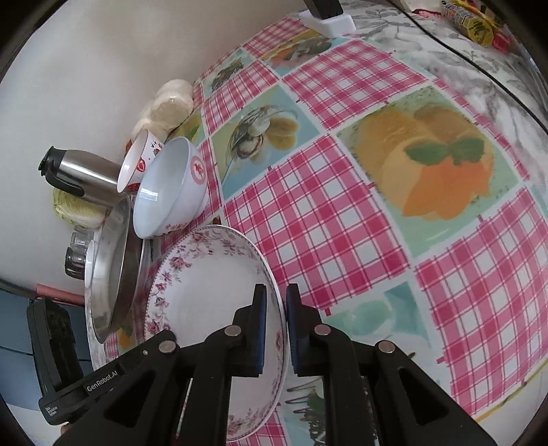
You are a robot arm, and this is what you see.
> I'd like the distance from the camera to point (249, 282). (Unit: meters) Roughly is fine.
0.15 m
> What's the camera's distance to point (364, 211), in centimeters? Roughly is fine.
13 cm
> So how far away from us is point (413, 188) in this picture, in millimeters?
113 mm
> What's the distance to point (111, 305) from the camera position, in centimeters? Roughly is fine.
26 cm
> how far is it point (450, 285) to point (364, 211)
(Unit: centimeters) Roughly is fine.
8 cm
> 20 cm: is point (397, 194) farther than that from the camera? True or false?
False
